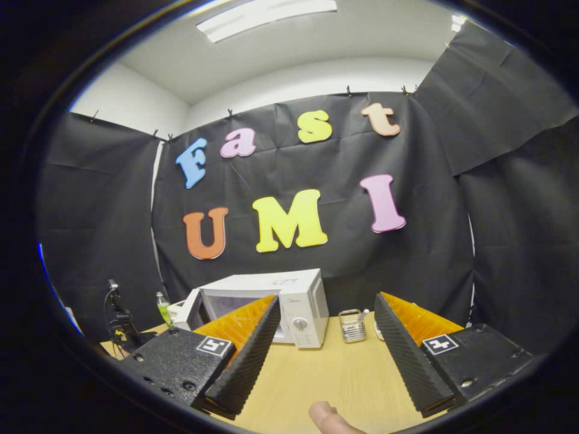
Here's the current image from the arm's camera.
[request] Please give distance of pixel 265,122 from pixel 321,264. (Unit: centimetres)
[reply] approximately 97.4 centimetres
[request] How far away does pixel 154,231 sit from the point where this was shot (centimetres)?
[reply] approximately 95.4 centimetres
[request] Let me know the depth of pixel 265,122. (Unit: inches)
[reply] approximately 41.7 inches
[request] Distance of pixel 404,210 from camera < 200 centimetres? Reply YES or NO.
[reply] YES
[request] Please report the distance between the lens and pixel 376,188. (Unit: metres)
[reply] approximately 0.825 metres
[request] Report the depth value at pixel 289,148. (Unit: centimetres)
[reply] approximately 98.4 centimetres
